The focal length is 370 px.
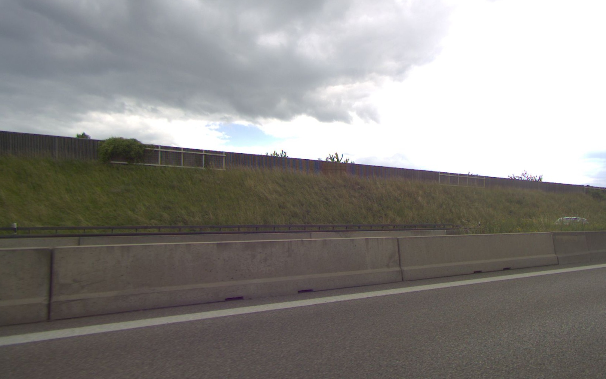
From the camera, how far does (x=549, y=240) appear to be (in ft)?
34.3

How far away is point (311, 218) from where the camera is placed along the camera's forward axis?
111ft

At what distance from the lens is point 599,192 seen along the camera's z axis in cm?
7283

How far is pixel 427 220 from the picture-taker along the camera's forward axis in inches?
1563

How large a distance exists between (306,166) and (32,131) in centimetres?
2566

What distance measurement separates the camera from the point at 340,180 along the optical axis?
1689 inches

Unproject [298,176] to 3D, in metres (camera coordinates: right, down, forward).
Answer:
(-0.46, -1.34, 40.54)

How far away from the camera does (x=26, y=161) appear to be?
2993 cm

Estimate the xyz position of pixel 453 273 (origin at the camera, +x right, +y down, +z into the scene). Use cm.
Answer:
(339, 183, 809)

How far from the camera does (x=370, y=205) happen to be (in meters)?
39.6

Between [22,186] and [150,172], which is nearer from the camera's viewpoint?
[22,186]

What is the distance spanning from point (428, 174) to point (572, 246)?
4307cm

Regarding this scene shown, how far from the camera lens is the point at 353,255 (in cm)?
715

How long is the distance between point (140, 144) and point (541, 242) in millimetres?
33149

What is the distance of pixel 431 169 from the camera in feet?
174

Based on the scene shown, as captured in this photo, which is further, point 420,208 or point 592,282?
point 420,208

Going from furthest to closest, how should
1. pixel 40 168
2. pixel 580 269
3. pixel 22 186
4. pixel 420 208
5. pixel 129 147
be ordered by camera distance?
pixel 420 208
pixel 129 147
pixel 40 168
pixel 22 186
pixel 580 269

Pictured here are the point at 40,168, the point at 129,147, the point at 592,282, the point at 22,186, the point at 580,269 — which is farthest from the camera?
the point at 129,147

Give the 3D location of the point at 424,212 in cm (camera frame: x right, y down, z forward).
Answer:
(1415, 259, 4193)

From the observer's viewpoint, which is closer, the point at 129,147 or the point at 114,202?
the point at 114,202

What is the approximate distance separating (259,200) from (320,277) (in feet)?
91.3

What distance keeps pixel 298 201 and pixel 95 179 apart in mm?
17266

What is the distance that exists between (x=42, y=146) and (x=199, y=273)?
3303cm
